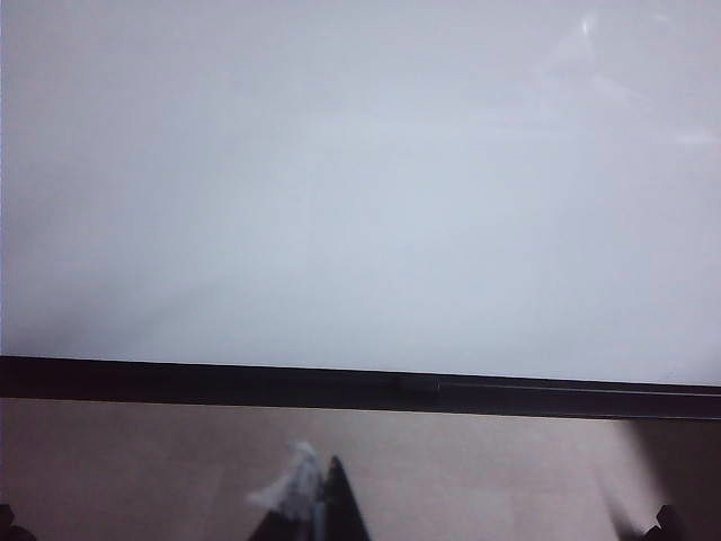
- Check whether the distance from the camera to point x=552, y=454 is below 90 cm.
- no
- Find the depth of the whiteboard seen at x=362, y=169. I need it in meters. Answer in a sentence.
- Looking through the camera, the whiteboard seen at x=362, y=169 is about 0.331 m away.
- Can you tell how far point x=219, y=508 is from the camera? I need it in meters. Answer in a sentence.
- The distance from the camera to point x=219, y=508 is 1.079 m.
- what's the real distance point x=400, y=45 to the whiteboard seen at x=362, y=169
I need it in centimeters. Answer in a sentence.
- The distance from point x=400, y=45 to the whiteboard seen at x=362, y=169 is 7.7 cm.
